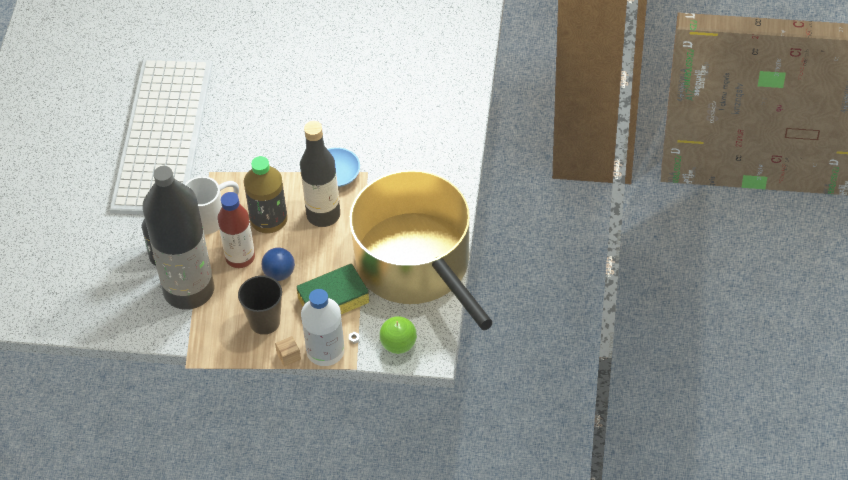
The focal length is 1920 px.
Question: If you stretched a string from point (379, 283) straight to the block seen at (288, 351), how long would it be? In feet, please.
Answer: About 0.6 feet.

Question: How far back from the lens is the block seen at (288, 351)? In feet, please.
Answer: About 10.3 feet.

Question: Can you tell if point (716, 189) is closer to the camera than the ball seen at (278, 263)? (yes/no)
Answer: No.

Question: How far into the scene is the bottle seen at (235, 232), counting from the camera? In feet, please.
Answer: About 10.5 feet.

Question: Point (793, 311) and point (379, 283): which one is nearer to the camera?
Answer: Point (379, 283).

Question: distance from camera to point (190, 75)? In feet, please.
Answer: About 11.6 feet.

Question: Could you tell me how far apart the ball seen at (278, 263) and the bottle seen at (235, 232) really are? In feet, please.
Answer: About 0.3 feet.

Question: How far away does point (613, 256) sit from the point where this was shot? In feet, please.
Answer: About 10.3 feet.

